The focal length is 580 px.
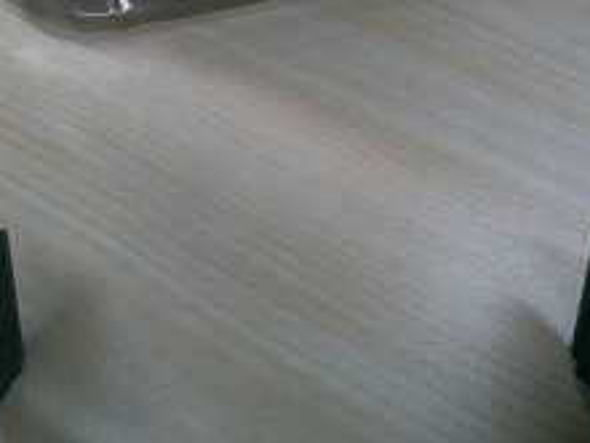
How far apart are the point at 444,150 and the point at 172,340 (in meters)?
0.065

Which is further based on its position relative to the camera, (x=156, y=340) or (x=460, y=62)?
(x=460, y=62)

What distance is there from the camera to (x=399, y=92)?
12.4 centimetres

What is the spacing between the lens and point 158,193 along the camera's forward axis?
10.9 centimetres

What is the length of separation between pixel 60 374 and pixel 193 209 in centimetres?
3.7

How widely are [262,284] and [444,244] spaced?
0.113 feet

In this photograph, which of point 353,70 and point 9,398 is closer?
point 9,398

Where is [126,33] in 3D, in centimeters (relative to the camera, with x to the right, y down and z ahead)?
(-3.8, -4.2, 12.6)

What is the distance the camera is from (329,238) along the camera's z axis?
0.355 feet

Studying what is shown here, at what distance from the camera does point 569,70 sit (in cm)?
13.0

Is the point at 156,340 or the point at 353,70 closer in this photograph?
the point at 156,340

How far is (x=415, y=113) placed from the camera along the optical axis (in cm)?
12.2

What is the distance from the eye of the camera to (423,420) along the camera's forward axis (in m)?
0.096

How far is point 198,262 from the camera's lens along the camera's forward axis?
0.104 m

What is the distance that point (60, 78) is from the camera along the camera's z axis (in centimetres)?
11.9

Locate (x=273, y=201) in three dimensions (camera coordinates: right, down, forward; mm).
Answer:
(-4, -4, 111)

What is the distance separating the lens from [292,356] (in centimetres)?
9.8

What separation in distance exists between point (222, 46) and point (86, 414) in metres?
0.080

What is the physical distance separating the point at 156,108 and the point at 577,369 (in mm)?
91

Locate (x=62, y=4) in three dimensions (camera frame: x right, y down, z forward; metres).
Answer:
(-0.050, -0.047, 0.120)

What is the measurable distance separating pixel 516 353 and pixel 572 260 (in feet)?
0.072
